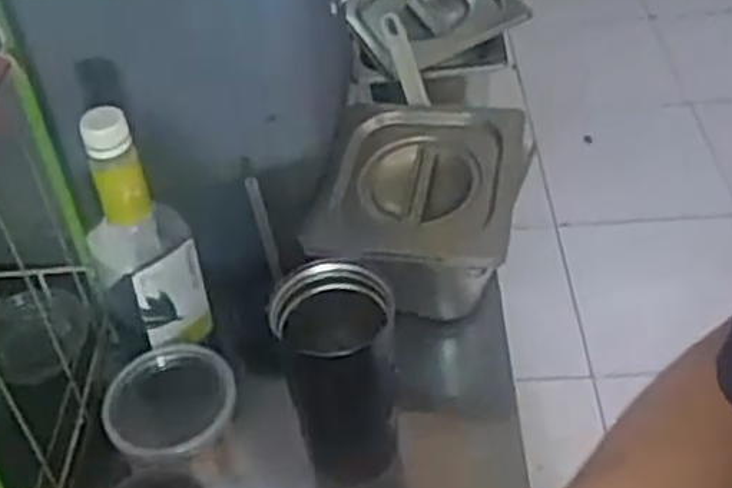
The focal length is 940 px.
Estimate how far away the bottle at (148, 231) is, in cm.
68.1
